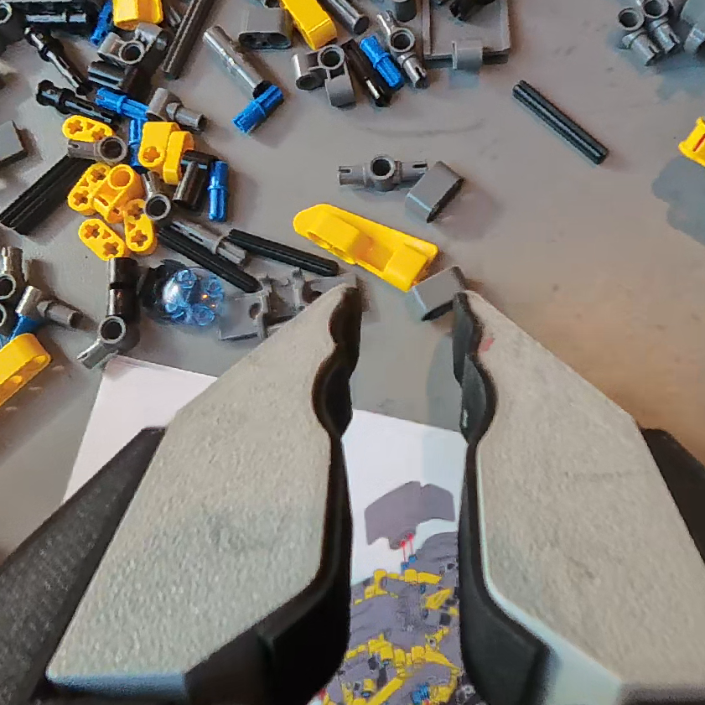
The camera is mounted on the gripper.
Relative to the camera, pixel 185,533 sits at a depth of 8 centimeters.
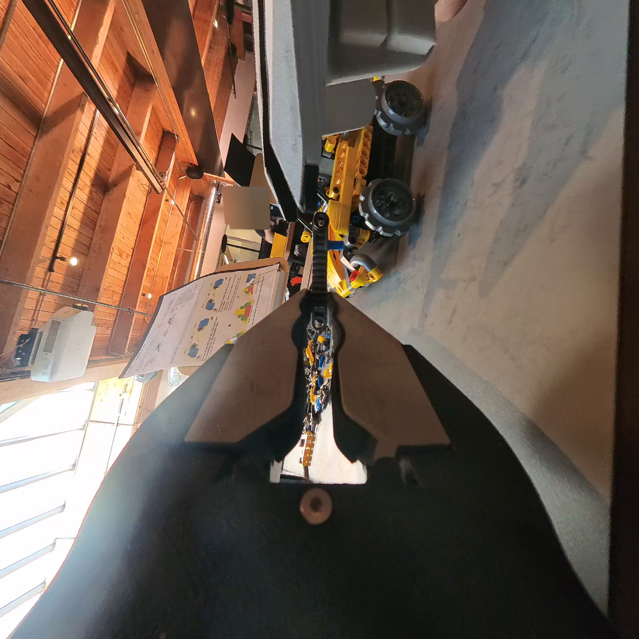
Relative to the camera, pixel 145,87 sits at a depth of 432 centimeters.
